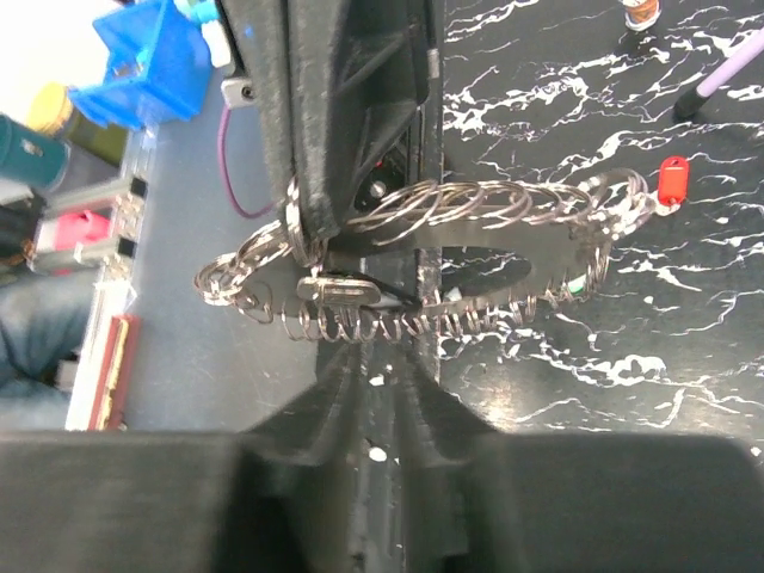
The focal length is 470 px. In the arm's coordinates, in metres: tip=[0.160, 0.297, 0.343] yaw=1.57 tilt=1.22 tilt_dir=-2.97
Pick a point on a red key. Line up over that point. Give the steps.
Red key: pixel (675, 170)
Spot straight below the gripper: (535, 412)
Error right in the picture ≈ 0.146 m
Error up in the picture ≈ 0.209 m
Picture right, in the arm's axes = (cos(yaw), sin(yaw)) = (cos(1.57), sin(1.57)) = (0.001, 1.000)
Picture up, in the arm's axes = (-sin(yaw), cos(yaw)) = (-1.000, 0.001)
Move = error right × picture right + error up × picture up = 0.146 × (0.001, 1.000) + 0.209 × (-1.000, 0.001) = (-0.209, 0.146) m
Target = tip + move = (0.160, 0.297) + (-0.209, 0.146) = (-0.049, 0.443) m
Distance to move = √((-0.209)² + 0.146²) = 0.255 m
Lined up before the move (within 0.02 m)? 0.255 ≥ 0.02, so no
